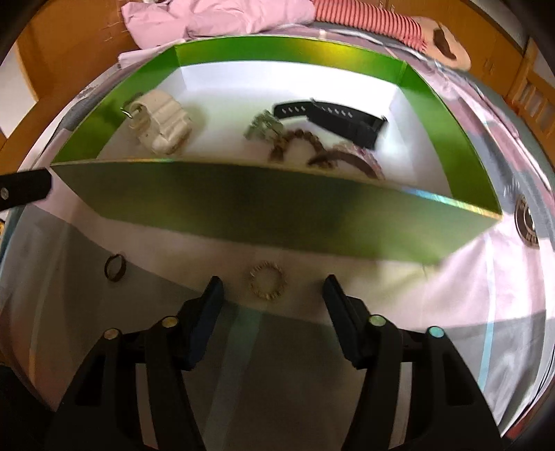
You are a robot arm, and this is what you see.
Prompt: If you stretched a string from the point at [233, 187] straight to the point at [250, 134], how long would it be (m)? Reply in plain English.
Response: The distance is about 0.119 meters.

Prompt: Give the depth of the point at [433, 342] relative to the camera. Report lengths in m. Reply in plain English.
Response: That's 0.054 meters.

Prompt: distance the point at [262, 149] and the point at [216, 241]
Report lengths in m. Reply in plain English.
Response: Approximately 0.086 meters.

